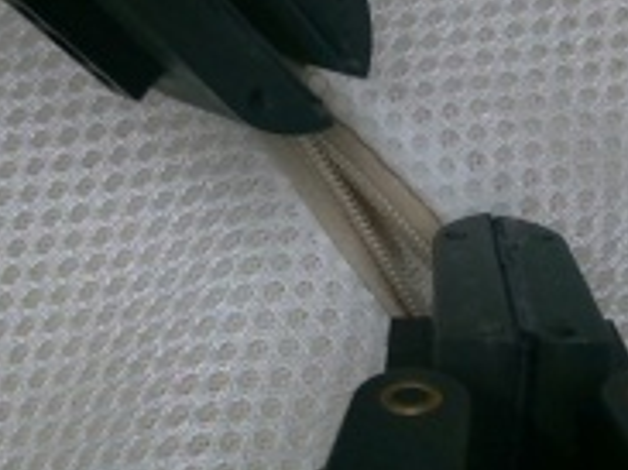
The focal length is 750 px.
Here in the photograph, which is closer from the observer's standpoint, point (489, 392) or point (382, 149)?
point (489, 392)

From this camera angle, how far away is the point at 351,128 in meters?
0.118

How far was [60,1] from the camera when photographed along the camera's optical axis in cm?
8.5

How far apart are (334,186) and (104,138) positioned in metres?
0.038

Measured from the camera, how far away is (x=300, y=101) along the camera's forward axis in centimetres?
9.4

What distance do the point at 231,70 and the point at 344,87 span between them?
0.116ft

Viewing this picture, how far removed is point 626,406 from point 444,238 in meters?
0.034

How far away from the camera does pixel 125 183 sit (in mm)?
123

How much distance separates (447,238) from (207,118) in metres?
0.051

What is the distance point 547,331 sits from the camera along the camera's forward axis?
69 millimetres

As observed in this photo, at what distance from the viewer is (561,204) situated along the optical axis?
111 mm

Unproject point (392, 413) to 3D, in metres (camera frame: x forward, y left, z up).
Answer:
(0.064, -0.007, -0.015)

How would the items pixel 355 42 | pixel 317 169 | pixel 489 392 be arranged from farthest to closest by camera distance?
1. pixel 317 169
2. pixel 355 42
3. pixel 489 392

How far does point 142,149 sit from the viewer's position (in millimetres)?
124

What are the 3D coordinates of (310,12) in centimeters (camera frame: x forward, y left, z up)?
(9.4, 0.0, 2.8)

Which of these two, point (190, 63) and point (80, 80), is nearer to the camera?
point (190, 63)

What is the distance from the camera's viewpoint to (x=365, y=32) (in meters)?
0.098

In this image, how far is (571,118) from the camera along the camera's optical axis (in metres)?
0.113

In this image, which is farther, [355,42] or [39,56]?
[39,56]

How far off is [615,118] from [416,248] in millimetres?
37

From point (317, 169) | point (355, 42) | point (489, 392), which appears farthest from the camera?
point (317, 169)

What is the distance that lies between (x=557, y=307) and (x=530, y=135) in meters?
0.047

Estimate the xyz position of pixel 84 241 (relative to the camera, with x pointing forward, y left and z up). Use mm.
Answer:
(123, 35, -1)
